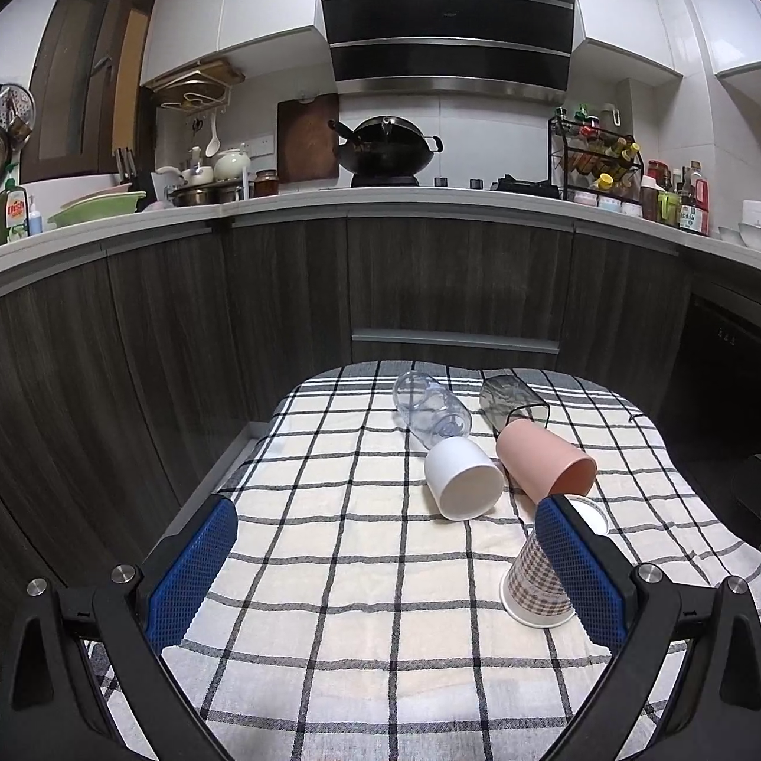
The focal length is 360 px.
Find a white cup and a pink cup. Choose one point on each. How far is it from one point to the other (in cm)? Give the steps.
White cup: pixel (464, 482), depth ≈ 31.4 cm
Pink cup: pixel (545, 466), depth ≈ 31.9 cm
Offset in the image plane ≈ 8.3 cm
Depth offset = 31.9 - 31.4 = 0.5 cm
Straight-line distance = √(offset in the image plane² + depth offset²) = √(8.3² + 0.5²) = 8.3 cm
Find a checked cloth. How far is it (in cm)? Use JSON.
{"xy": [352, 629], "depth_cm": 23.1}
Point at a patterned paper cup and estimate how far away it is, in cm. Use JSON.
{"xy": [532, 594], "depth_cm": 22.0}
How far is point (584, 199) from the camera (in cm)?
95.6
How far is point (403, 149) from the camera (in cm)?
89.9
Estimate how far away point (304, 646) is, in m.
0.214
